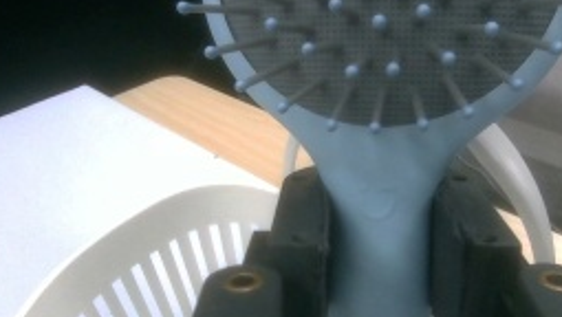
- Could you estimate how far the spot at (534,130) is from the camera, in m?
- 1.594 m
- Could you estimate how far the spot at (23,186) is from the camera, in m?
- 0.372 m
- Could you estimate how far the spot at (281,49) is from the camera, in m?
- 0.087 m
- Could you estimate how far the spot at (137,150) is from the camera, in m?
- 0.403 m
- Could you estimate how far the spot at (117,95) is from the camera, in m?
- 0.517 m
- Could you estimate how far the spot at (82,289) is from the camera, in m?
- 0.160 m
